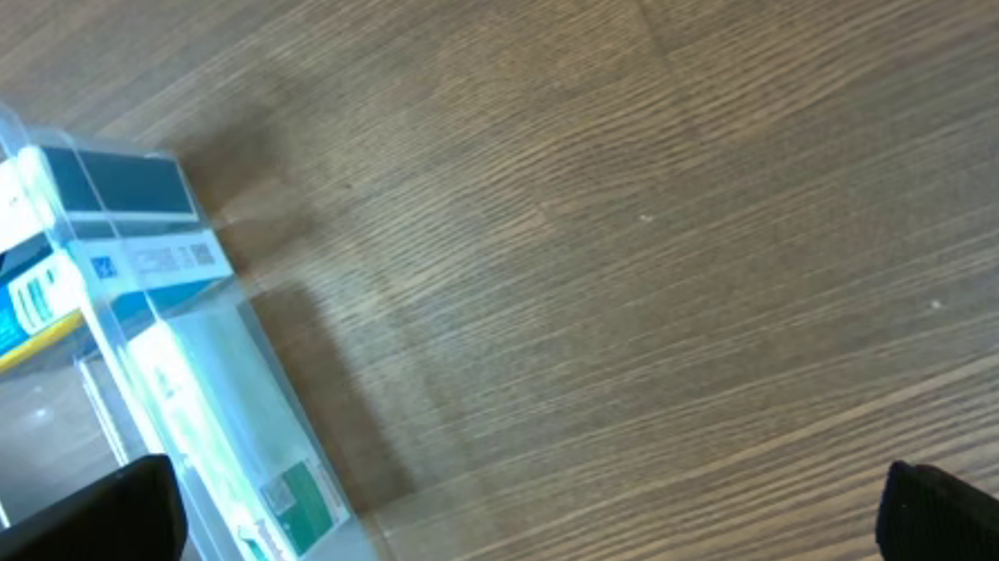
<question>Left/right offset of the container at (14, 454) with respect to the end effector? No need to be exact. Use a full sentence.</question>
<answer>With respect to the gripper tips, the lateral displacement of the container at (14, 454) is 30 centimeters to the left.</answer>
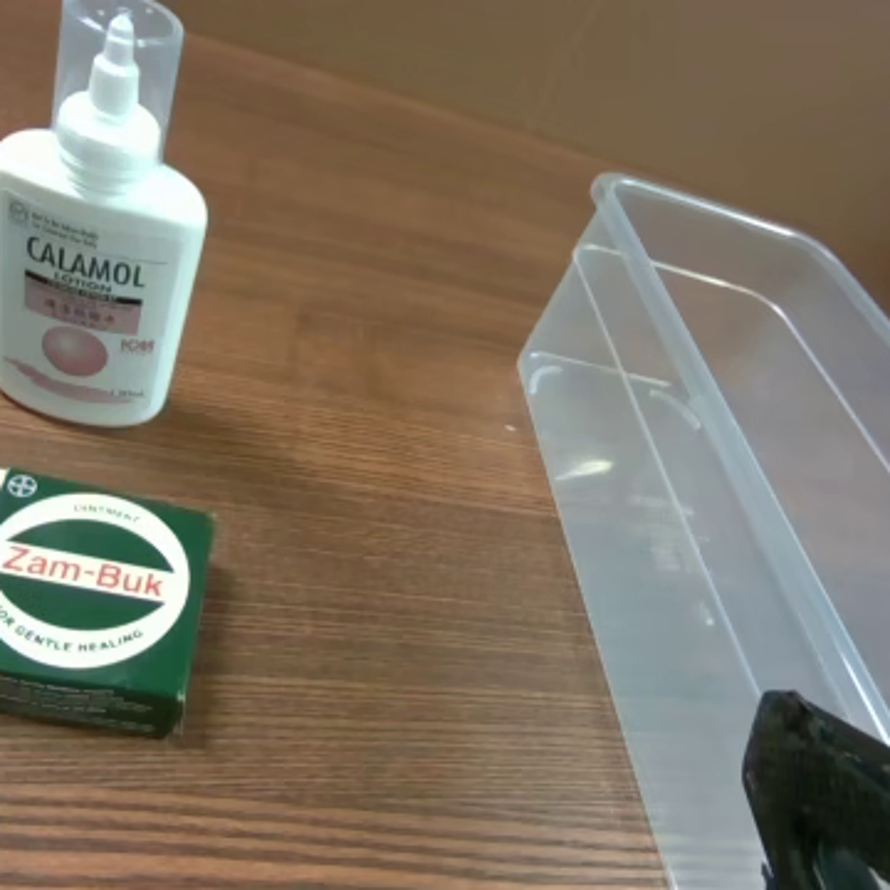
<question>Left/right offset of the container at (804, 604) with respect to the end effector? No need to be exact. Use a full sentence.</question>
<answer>With respect to the gripper tips, the lateral displacement of the container at (804, 604) is 11 centimeters to the right.</answer>
